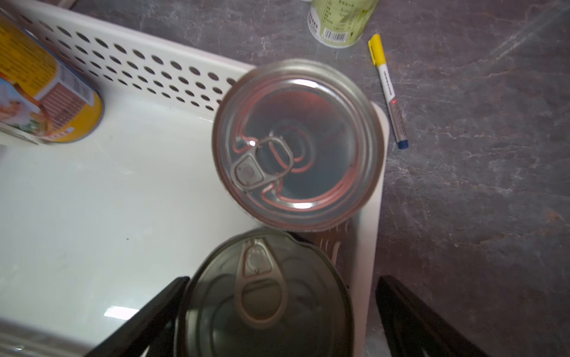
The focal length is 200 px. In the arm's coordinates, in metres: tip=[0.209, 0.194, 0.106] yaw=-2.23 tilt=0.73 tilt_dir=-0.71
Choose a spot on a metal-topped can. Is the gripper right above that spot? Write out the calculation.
Metal-topped can: pixel (297, 142)
Spot straight below the gripper: (282, 289)
Gap right in the picture ≈ 0.006 m
Gap up in the picture ≈ 0.067 m
Picture right, in the arm's axes = (cos(yaw), sin(yaw)) = (cos(-2.23), sin(-2.23)) = (-0.612, -0.790)
Picture up, in the arm's axes = (-sin(yaw), cos(yaw)) = (0.790, -0.612)
Move = gap right · picture right + gap up · picture up = 0.006 · (-0.612, -0.790) + 0.067 · (0.790, -0.612) = (0.049, -0.046) m
New position = tip + move = (0.209, 0.194) + (0.049, -0.046) = (0.258, 0.148) m
Distance to move = √(0.049² + (-0.046)²) = 0.067 m
Lined up (within 0.02 m)? 0.067 ≥ 0.02, so no
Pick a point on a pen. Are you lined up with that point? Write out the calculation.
Pen: pixel (375, 43)
Spot straight below the gripper: (282, 289)
Gap right in the picture ≈ 0.118 m
Gap up in the picture ≈ 0.239 m
Picture right, in the arm's axes = (cos(yaw), sin(yaw)) = (cos(-2.23), sin(-2.23)) = (-0.612, -0.790)
Picture up, in the arm's axes = (-sin(yaw), cos(yaw)) = (0.790, -0.612)
Move = gap right · picture right + gap up · picture up = 0.118 · (-0.612, -0.790) + 0.239 · (0.790, -0.612) = (0.117, -0.239) m
New position = tip + move = (0.209, 0.194) + (0.117, -0.239) = (0.326, -0.045) m
Distance to move = √(0.117² + (-0.239)²) = 0.266 m
Lined up (within 0.02 m)? 0.266 ≥ 0.02, so no
